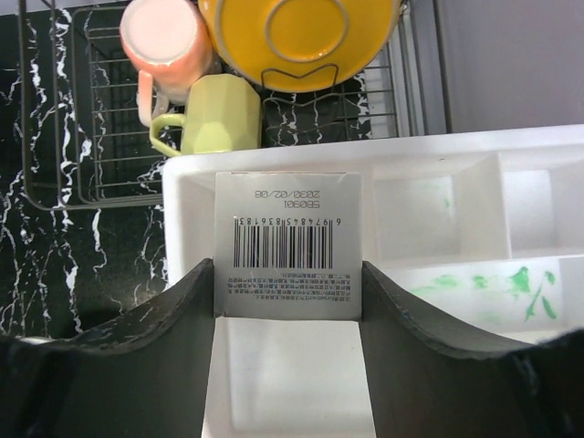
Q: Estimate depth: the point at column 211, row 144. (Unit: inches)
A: 13 in
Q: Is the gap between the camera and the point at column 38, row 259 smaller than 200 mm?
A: no
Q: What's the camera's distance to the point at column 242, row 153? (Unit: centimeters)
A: 17 cm
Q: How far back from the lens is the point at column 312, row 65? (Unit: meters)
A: 0.38 m
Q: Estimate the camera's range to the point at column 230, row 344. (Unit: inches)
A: 9 in
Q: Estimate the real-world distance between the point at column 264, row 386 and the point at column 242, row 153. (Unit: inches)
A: 6 in
